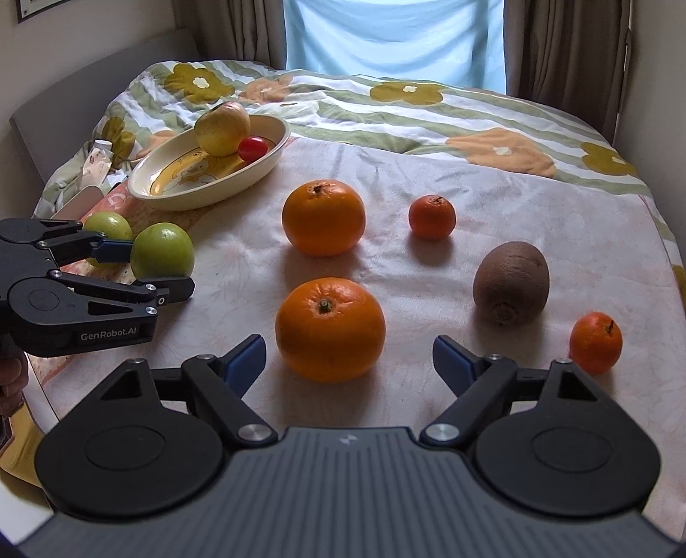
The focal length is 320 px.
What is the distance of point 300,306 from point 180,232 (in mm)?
135

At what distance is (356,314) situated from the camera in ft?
0.446

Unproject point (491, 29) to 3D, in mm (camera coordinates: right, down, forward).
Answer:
(659, -1078, 1050)

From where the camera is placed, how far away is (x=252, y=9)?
1.165m

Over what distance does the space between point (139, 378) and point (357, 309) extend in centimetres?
9.2

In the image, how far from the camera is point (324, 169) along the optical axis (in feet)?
1.061

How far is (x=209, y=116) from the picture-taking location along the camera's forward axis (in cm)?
31.7

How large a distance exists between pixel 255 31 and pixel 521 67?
51.18 inches

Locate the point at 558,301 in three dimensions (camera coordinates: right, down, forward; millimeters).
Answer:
(151, 26, 191)

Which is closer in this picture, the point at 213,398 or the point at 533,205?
the point at 213,398

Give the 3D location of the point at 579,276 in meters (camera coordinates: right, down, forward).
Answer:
(0.184, 0.008, 0.203)

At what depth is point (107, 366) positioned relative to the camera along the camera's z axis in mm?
177

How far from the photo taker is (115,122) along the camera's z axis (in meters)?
0.868

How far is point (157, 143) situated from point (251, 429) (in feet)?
3.706

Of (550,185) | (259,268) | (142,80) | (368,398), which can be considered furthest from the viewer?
(142,80)

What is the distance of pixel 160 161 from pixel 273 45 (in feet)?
4.773

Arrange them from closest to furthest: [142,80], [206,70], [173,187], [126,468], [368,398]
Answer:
[126,468] → [368,398] → [173,187] → [142,80] → [206,70]

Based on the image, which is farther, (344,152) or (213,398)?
(344,152)

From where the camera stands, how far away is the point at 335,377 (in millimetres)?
142

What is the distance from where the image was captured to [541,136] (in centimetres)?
76.6

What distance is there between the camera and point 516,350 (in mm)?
171

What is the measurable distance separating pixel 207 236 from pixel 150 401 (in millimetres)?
225

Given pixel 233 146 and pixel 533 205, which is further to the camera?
pixel 233 146
